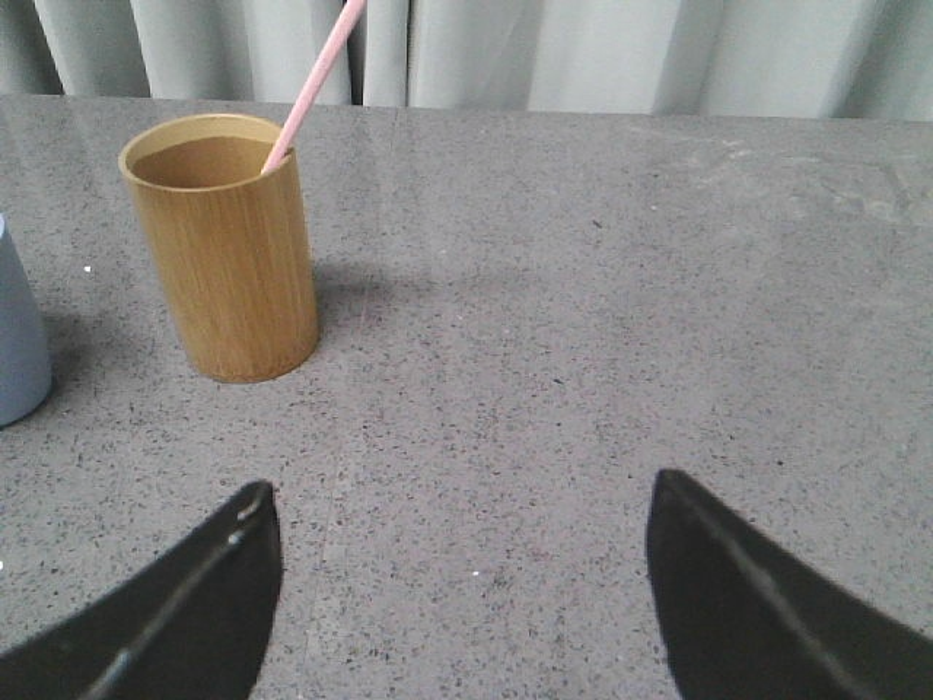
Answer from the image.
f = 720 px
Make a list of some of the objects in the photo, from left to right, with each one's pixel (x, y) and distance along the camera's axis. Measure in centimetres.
brown wooden cup: [228, 239], 34.5 cm
pink straw: [337, 38], 32.7 cm

